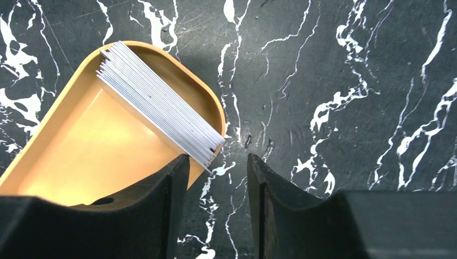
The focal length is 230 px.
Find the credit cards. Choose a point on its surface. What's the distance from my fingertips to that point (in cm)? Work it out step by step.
Where the fingertips would meet: pixel (216, 159), depth ≈ 14.9 cm
Credit cards: pixel (161, 102), depth ≈ 14.1 cm
Ahead = object depth - fingertip depth = 14.1 - 14.9 = -0.8 cm
Right of the fingertips ≈ -3.3 cm
Down from the fingertips ≈ -3.5 cm
Total distance = √(ahead² + right² + down²) = √((-0.8)² + (-3.3)² + (-3.5)²) = 4.9 cm
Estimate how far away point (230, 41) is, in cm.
18.7
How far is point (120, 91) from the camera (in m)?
0.134
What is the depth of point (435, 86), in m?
0.231
